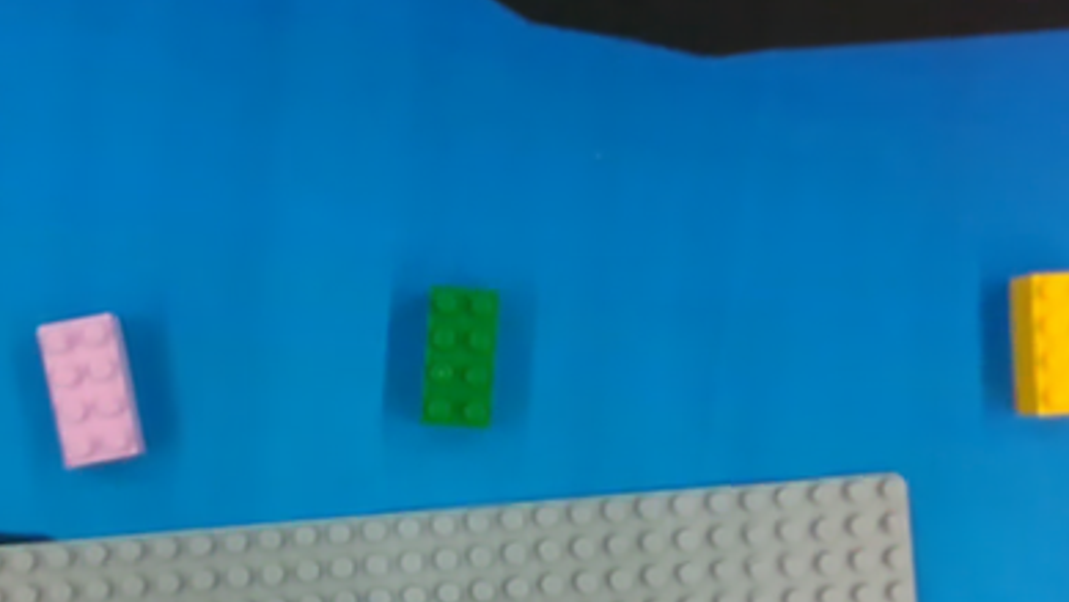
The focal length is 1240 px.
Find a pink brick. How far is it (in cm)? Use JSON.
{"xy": [89, 391], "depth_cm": 27.4}
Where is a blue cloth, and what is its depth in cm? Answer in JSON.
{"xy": [740, 232], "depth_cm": 28.7}
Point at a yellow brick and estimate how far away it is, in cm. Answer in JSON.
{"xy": [1056, 342], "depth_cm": 28.1}
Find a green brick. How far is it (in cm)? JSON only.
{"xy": [460, 355], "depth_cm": 27.7}
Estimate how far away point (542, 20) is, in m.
0.286
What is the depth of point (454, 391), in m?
0.277
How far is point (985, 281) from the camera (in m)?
0.289
